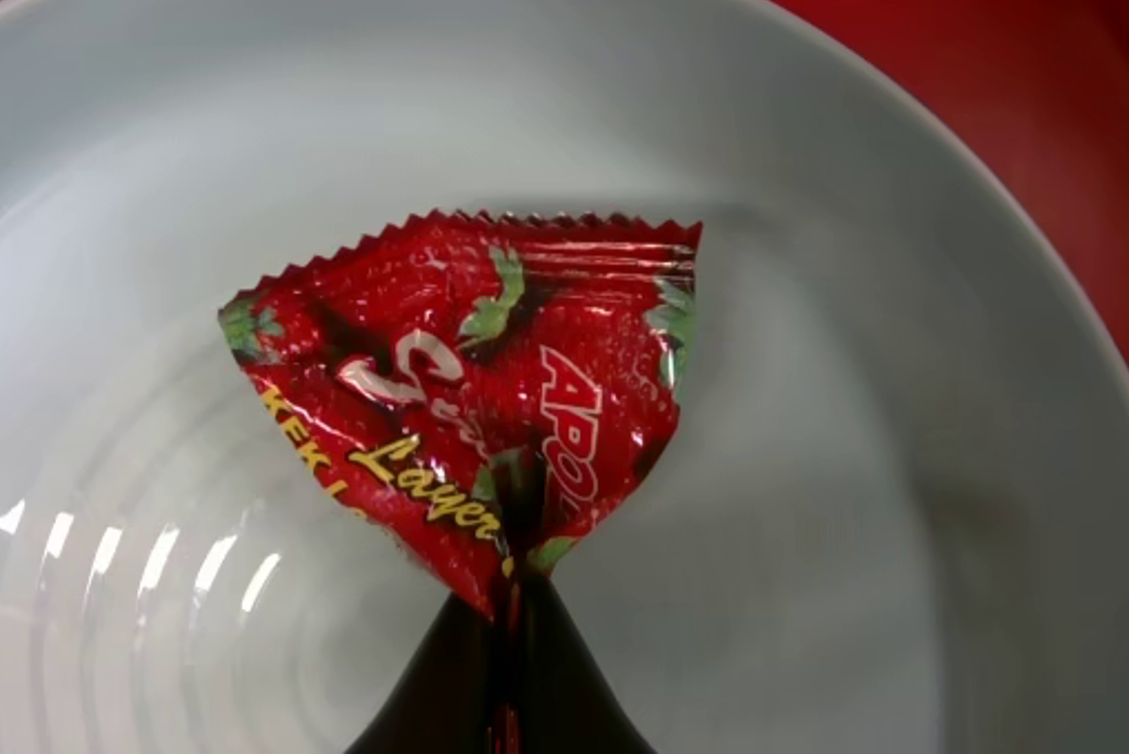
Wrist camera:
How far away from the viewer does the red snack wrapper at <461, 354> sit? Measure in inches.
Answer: 3.6 inches from the camera.
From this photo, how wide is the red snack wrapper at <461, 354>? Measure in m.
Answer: Approximately 0.053 meters.
